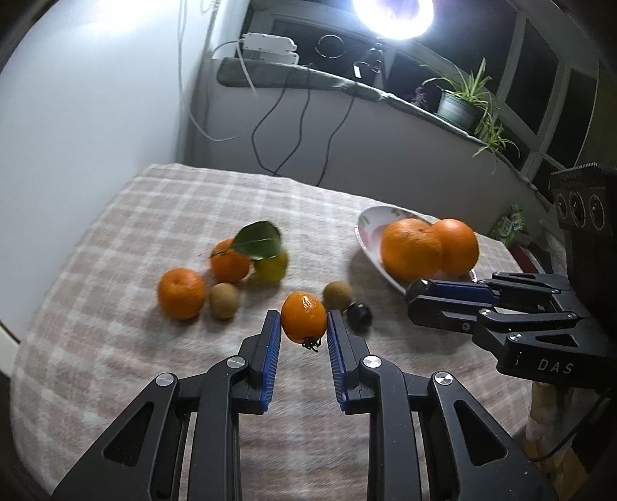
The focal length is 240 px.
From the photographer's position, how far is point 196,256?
0.212 m

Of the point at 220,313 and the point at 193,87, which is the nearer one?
the point at 220,313

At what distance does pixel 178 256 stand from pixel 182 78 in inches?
17.14

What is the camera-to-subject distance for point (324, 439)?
12.2cm

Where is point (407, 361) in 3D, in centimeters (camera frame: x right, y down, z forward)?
(9.0, 9.2, 17.9)

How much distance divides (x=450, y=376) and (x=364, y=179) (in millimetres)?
663

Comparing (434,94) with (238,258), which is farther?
(434,94)

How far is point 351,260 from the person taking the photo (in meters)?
0.263

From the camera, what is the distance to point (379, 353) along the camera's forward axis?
0.592ft

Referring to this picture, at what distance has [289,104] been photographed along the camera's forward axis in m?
0.491

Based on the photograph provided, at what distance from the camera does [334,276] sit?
239 mm

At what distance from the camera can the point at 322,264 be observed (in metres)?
0.247

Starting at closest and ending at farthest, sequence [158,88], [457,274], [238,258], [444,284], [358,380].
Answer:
1. [358,380]
2. [444,284]
3. [238,258]
4. [457,274]
5. [158,88]

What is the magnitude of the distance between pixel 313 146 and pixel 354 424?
0.601 metres

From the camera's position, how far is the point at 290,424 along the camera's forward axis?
4.97 inches

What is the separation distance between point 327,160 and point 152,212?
1.625 feet

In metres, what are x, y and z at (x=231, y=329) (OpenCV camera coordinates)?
(-0.056, 0.056, 0.170)

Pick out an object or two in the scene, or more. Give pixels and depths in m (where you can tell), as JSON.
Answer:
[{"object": "leafed tangerine", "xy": [230, 260], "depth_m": 0.188}, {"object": "yellow-green fruit", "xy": [272, 267], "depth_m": 0.204}, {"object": "plate", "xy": [366, 235]}, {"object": "small orange fruit", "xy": [304, 317], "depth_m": 0.114}, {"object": "checked cloth", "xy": [116, 347], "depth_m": 0.126}]
